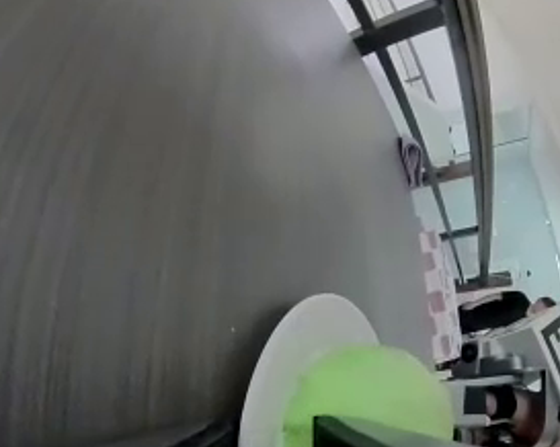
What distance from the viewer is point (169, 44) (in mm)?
131

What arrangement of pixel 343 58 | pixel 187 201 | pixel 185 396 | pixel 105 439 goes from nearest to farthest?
pixel 105 439, pixel 185 396, pixel 187 201, pixel 343 58

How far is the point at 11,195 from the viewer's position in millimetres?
65

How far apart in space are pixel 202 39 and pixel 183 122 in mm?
61

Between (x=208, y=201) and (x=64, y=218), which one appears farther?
(x=208, y=201)

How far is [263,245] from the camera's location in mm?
150

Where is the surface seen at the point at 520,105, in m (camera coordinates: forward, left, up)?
(2.656, -2.403, 1.270)

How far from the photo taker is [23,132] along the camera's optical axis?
7.1cm

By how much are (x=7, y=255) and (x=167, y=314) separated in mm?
50

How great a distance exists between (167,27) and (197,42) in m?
0.020

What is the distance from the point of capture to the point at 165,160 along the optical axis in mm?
113

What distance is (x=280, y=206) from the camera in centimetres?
17.3

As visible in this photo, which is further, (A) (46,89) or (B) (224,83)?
(B) (224,83)

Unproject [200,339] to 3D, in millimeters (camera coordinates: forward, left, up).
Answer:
(102, 28, -40)

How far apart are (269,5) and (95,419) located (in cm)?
31.1

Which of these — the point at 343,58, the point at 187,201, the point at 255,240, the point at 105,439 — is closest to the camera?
the point at 105,439

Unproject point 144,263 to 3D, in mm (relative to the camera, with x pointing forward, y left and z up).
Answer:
(93, 43, -12)

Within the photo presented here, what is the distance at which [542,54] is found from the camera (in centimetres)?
243.8

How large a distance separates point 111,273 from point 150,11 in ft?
0.397

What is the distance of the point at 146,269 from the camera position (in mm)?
93

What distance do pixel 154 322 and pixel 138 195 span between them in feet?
0.137

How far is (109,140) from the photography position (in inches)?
3.72

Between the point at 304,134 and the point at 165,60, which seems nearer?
the point at 165,60
